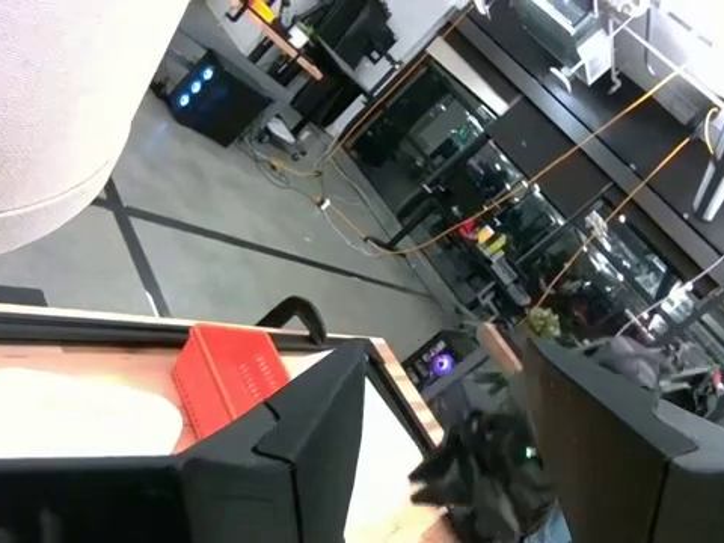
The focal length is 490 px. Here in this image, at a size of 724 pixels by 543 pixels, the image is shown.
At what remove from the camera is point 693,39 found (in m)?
3.271

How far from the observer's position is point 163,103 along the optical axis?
3.297m

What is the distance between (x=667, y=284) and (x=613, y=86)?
1760mm

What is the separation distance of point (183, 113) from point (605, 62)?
3449mm

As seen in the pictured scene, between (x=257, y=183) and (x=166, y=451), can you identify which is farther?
(x=257, y=183)

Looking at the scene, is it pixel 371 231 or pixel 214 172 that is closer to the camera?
pixel 214 172

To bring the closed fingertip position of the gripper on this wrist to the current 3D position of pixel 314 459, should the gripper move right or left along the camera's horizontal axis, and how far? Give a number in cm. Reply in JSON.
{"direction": "left", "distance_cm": 2.5}

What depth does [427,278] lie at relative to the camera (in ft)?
15.194

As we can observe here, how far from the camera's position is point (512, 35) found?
439.9 centimetres

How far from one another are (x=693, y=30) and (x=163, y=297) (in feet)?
12.366

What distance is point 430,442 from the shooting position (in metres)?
0.877

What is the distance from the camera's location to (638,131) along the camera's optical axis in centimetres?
398.2

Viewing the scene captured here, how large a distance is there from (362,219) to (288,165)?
0.909 metres

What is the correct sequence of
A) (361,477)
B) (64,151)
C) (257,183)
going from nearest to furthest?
(64,151), (361,477), (257,183)

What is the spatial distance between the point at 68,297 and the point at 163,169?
1.242 metres

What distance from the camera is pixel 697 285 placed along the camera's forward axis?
3744 mm

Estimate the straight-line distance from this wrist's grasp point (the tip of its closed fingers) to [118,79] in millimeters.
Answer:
117

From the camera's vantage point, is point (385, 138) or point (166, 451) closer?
point (166, 451)

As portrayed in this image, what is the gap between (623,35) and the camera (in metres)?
3.904

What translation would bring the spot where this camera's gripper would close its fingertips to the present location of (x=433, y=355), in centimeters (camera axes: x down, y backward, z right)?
(46.7, -270.6, 40.0)

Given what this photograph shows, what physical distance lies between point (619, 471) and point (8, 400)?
1.521 feet

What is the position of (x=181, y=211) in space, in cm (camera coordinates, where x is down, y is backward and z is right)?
(-30.1, -254.4, -90.7)

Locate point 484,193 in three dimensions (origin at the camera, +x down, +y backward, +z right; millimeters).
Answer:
(-709, -4403, 1126)

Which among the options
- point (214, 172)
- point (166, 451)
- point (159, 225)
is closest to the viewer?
point (166, 451)

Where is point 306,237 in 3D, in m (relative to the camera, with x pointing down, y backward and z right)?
(-0.243, -3.565, -0.390)

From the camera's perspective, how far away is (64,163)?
14.1 cm

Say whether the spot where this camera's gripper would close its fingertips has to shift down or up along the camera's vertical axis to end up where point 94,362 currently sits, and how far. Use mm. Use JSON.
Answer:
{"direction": "down", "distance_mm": 67}
